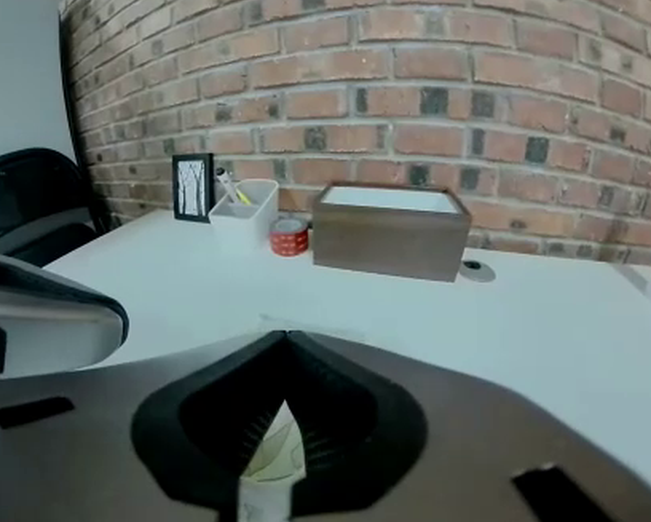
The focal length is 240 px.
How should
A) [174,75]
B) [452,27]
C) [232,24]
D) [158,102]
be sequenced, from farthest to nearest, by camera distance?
[158,102] > [174,75] > [232,24] > [452,27]

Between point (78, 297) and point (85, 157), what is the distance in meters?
0.93

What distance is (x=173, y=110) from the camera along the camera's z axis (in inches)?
15.58

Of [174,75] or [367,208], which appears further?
[174,75]

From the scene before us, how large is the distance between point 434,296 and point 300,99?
36.0 cm

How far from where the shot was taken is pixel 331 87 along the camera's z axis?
1.059 feet

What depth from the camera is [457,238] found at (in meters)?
0.29

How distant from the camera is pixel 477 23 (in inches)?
8.67

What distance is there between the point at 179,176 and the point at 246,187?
177mm

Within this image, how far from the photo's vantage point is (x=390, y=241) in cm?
30.9

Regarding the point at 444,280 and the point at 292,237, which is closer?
the point at 444,280

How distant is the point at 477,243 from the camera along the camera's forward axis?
16.02 inches

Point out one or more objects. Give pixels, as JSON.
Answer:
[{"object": "pack", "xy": [268, 479]}]

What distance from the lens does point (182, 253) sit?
1.259 feet

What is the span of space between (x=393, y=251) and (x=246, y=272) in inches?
8.23

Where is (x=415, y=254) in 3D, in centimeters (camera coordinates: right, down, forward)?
(11.7, -0.6, 31.0)

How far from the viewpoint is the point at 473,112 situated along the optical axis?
0.30m

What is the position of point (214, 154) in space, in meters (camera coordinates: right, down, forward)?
(-0.230, -0.219, 0.434)
